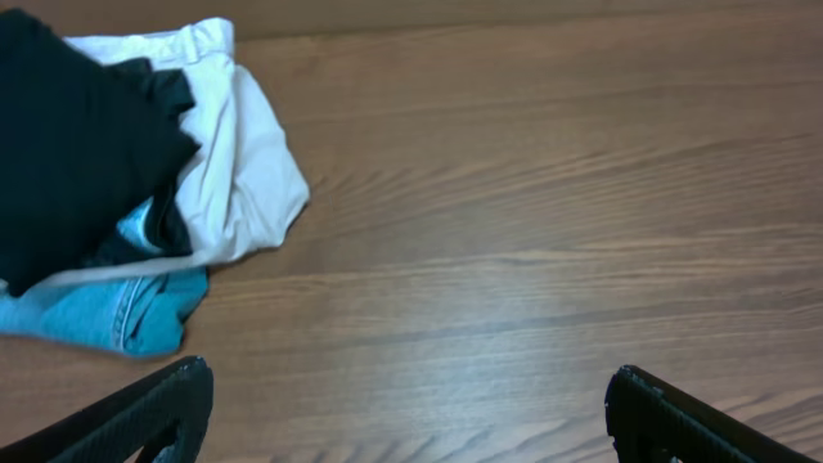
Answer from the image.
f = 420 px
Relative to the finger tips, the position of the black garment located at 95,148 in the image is higher.
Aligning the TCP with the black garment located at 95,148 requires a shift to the left.
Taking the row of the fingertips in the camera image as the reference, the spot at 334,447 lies below it.
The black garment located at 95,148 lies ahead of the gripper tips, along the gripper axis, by 0.264 m.
